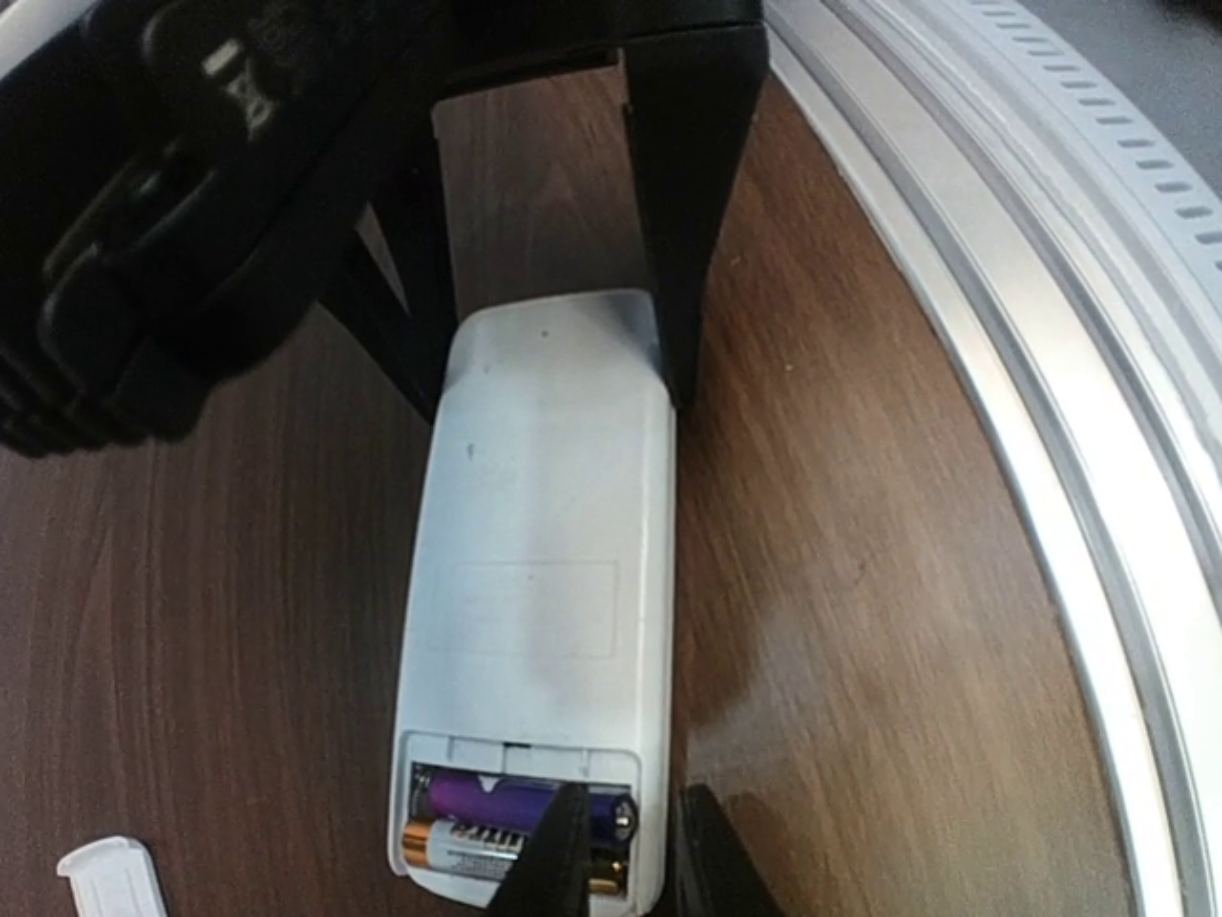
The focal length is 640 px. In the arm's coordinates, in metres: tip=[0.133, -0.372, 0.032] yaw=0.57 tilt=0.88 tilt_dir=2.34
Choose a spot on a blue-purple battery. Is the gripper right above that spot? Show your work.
Blue-purple battery: at (510, 803)
Going straight down, the gripper lands at: (649, 805)
Gap right in the picture ~ -0.025 m
Gap up in the picture ~ 0.000 m
Picture right, in the arm's axes = (cos(yaw), sin(yaw)) = (cos(0.57), sin(0.57)) = (0.842, 0.540)
Picture up, in the arm's axes = (-sin(yaw), cos(yaw)) = (-0.540, 0.842)
Move = gap right * picture right + gap up * picture up = -0.025 * (0.842, 0.540) + 0.000 * (-0.540, 0.842) = (-0.021, -0.014) m
Goal = tip + move = (0.133, -0.372) + (-0.021, -0.014) = (0.112, -0.386) m
Distance to move = sqrt((-0.021)**2 + (-0.014)**2) = 0.025 m
Lined up (within 0.02 m)? 0.025 >= 0.02, so no
